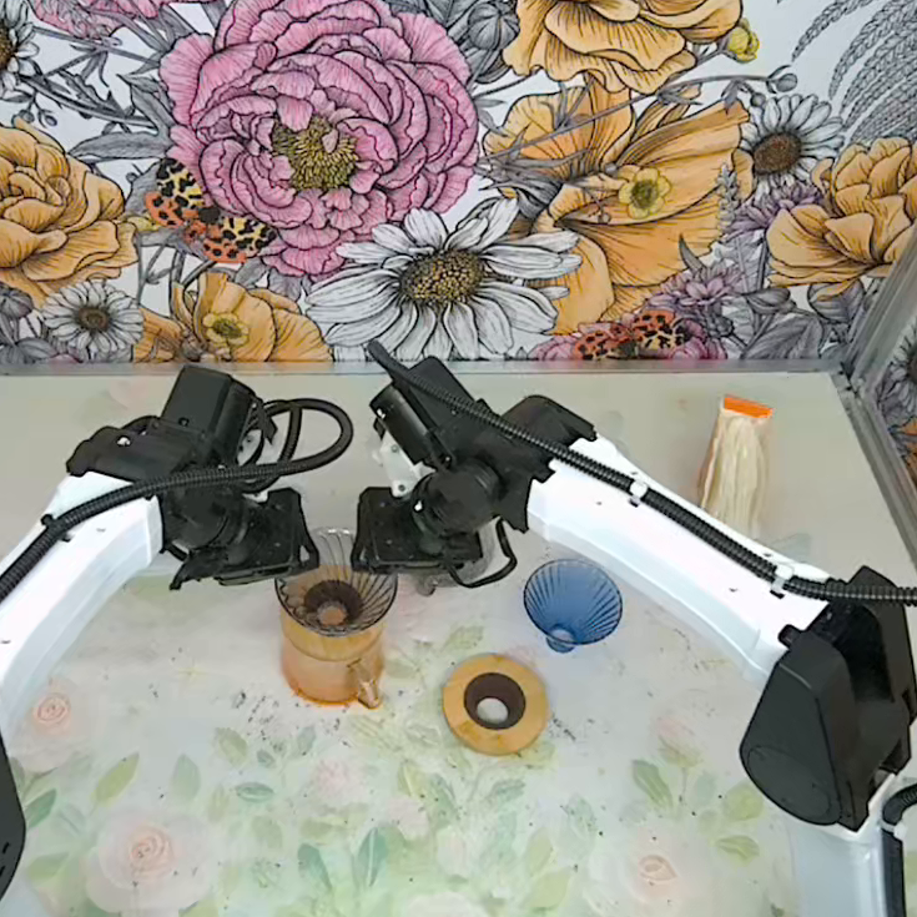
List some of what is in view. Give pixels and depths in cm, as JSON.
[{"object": "blue glass dripper", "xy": [575, 601], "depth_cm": 96.8}, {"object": "right wooden dripper ring", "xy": [497, 704], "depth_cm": 93.9}]
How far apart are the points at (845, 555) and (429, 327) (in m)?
0.560
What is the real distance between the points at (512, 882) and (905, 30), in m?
0.904
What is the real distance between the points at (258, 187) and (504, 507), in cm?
59.5
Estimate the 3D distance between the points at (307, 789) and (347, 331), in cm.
59.2
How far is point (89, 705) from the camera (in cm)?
93.5
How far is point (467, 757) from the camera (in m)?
0.906
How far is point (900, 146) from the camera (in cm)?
104.4
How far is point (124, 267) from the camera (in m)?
1.158
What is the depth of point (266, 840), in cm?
85.7
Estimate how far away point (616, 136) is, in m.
1.030
